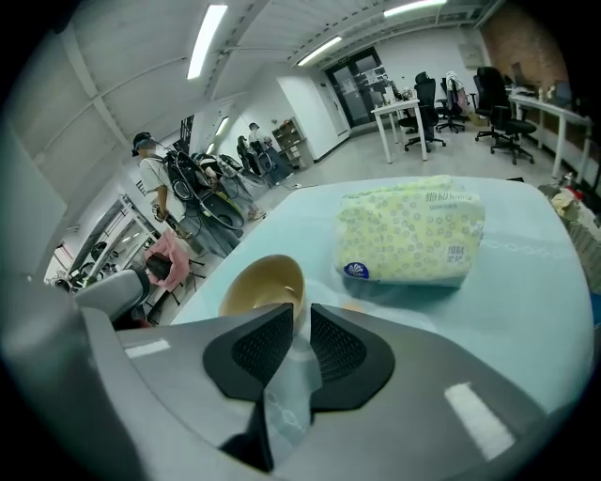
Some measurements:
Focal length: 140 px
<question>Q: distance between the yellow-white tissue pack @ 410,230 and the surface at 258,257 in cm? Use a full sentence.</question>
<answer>The estimated distance from the surface at 258,257 to the yellow-white tissue pack @ 410,230 is 27 cm.</answer>
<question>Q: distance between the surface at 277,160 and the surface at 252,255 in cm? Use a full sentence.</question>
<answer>The estimated distance from the surface at 252,255 to the surface at 277,160 is 371 cm.</answer>
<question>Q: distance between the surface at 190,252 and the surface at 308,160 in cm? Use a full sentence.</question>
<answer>The estimated distance from the surface at 308,160 to the surface at 190,252 is 364 cm.</answer>
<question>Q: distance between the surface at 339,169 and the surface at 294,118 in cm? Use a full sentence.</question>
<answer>The estimated distance from the surface at 294,118 to the surface at 339,169 is 190 cm.</answer>
